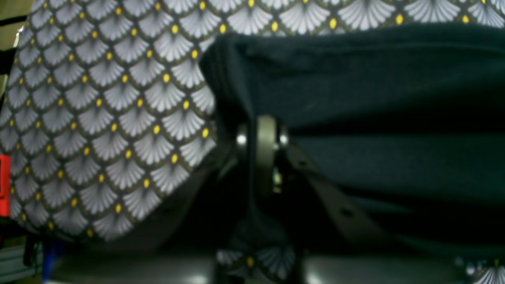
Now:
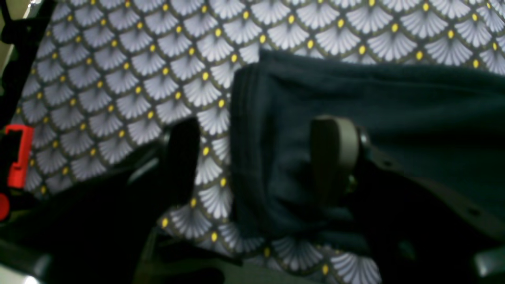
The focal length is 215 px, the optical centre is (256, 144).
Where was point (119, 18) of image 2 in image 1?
[75, 31]
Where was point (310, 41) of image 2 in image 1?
[274, 23]
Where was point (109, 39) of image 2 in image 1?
[66, 54]
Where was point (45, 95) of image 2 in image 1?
[16, 121]
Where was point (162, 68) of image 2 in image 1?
[121, 75]
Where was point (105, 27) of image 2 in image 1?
[62, 43]
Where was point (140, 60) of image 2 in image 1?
[98, 71]
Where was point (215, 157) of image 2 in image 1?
[185, 163]
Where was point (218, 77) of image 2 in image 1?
[180, 77]
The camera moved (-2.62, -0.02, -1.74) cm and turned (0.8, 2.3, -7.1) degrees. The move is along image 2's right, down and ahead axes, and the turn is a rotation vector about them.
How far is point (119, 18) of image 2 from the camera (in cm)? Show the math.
In image 1: (75, 31)
Lens distortion: small
With the camera's turn undone = (75, 31) rotated by (-0.8, -2.3, 7.1) degrees = (77, 8)
Disparity in x = 77 - 119 = -42 px
Pixels from centre = 77 - 256 = -179 px
Depth = (focal length * move right - pixels from centre * move ahead) / disparity = (215 * (-2.62) - (-179) * (-1.74)) / (-42) = (-563.3 - 311.46) / (-42) = -874.76 / (-42) = 20.8 cm
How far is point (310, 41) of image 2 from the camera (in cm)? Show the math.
In image 1: (274, 23)
Lens distortion: small
With the camera's turn undone = (274, 23) rotated by (-0.8, -2.3, 7.1) degrees = (280, 30)
Disparity in x = 280 - 310 = -30 px
Pixels from centre = 280 - 256 = 24 px
Depth = (focal length * move right - pixels from centre * move ahead) / disparity = (215 * (-2.62) - 24 * (-1.74)) / (-30) = (-563.3 - (-41.76)) / (-30) = -521.54 / (-30) = 17.4 cm
